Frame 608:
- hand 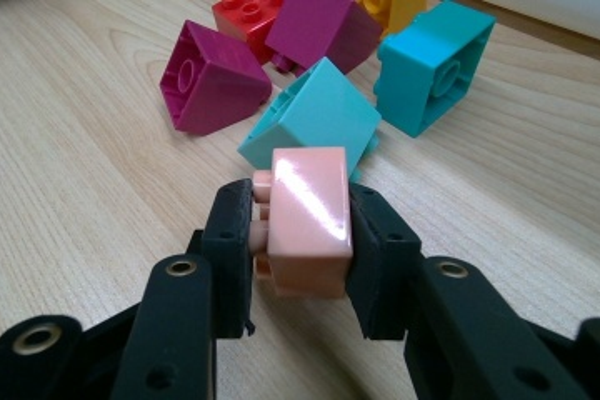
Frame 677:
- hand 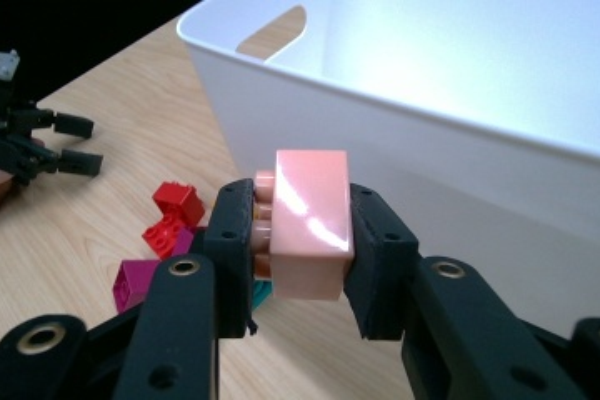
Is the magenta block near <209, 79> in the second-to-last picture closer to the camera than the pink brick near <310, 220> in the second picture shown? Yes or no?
no
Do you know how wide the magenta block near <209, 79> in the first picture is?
roughly 4.4 centimeters
